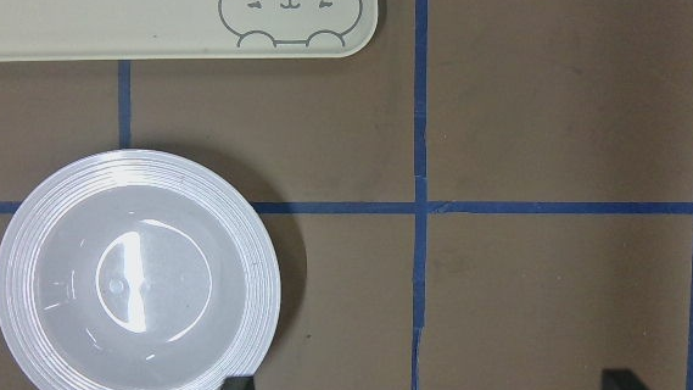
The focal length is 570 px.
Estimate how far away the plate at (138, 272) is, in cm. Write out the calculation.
True size ≈ 22.2 cm
Edges: (28, 374), (244, 200)
Size in the image = √((244 - 28)² + (374 - 200)²) = 277 px
Distance from the camera = focal length · true size / size in the image = 570 · 22.2 / 277 = 45.7 cm
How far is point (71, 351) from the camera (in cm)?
45.5
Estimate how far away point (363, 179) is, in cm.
47.4
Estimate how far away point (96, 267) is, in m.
0.46
